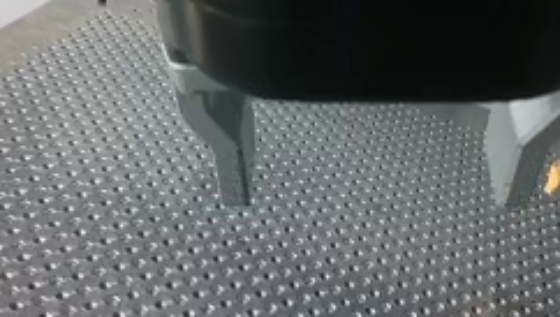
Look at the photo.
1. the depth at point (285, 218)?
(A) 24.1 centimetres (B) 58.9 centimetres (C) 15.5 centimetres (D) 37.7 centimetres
B
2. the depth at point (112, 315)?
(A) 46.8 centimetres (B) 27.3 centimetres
A
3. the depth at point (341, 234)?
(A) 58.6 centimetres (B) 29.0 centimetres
A
